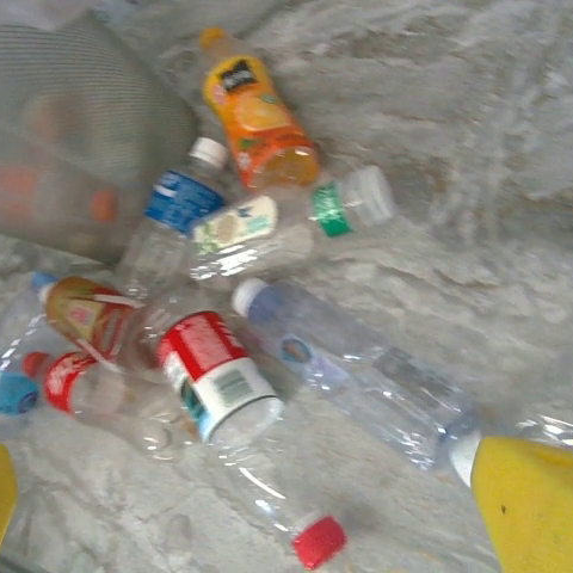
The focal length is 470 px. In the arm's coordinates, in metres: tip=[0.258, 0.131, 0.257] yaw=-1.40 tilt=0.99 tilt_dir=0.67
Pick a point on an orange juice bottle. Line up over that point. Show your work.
Orange juice bottle: pixel (273, 152)
Going straight down, the gripper lands at: (485, 464)
Error right in the picture: about -0.092 m
Error up in the picture: about 0.225 m
Picture right, in the arm's axes = (cos(yaw), sin(yaw)) = (cos(-1.40), sin(-1.40)) = (0.170, -0.985)
Picture up, in the arm's axes = (-sin(yaw), cos(yaw)) = (0.985, 0.170)
Move = error right * picture right + error up * picture up = -0.092 * (0.170, -0.985) + 0.225 * (0.985, 0.170) = (0.206, 0.129) m
New position = tip + move = (0.258, 0.131) + (0.206, 0.129) = (0.464, 0.260) m
Length of the move = sqrt(0.206^2 + 0.129^2) = 0.243 m
Already lined up (within 0.02 m)? 0.243 >= 0.02, so no
